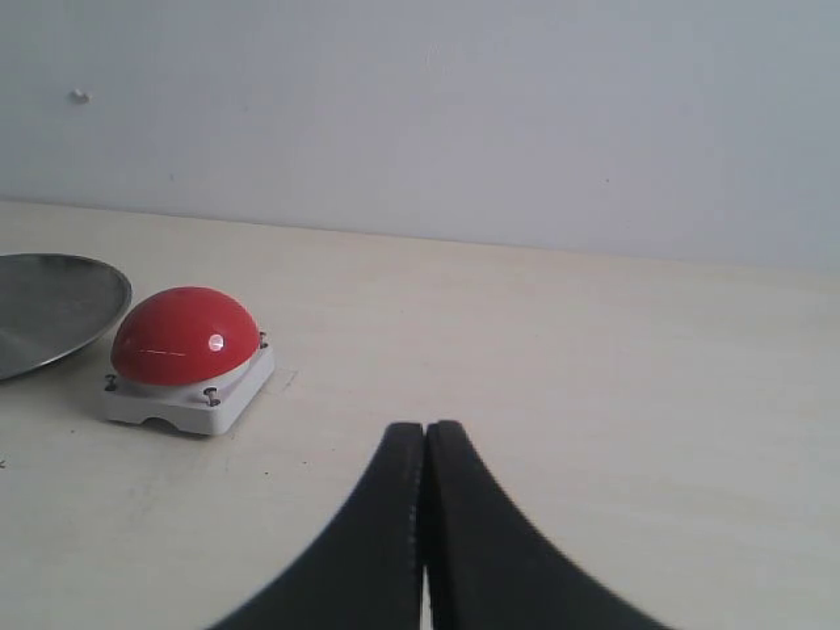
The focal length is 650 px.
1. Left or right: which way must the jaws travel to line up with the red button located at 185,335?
Left
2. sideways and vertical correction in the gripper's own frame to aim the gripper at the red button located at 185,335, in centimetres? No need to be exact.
Left: 14 centimetres, down: 9 centimetres
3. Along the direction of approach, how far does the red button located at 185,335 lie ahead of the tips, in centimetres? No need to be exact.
26 centimetres
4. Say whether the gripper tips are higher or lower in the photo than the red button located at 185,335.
Lower
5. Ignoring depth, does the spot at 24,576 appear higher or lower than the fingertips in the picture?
Lower
